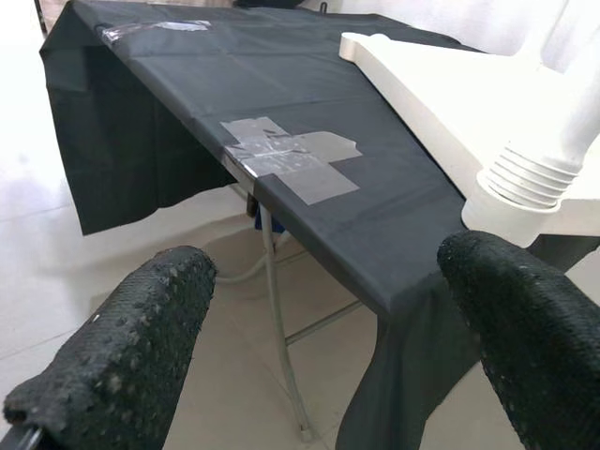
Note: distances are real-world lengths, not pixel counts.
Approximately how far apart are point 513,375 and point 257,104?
39.0cm

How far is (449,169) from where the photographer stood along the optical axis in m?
0.358

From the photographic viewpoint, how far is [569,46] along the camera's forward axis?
787mm

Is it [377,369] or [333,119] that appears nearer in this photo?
[377,369]

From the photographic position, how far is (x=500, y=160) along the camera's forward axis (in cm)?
26.8

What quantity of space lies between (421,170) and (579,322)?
1.013 feet

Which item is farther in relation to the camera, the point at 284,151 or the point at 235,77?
the point at 235,77

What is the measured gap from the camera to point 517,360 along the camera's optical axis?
71 mm

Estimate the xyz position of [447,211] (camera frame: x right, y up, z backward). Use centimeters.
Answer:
(11.7, 1.2, -30.7)

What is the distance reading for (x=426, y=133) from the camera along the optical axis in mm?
397

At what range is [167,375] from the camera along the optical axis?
7.2cm

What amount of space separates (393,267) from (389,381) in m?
0.071

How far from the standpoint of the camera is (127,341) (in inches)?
2.41

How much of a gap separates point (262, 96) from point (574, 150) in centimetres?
31.0

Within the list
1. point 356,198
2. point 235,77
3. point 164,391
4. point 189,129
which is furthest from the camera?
point 235,77

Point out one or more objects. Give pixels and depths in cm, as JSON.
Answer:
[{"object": "folding table leg", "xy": [281, 347], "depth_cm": 81.1}]

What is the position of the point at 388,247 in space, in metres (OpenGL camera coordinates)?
(0.059, -0.015, -0.262)

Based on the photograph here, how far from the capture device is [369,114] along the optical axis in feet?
1.439
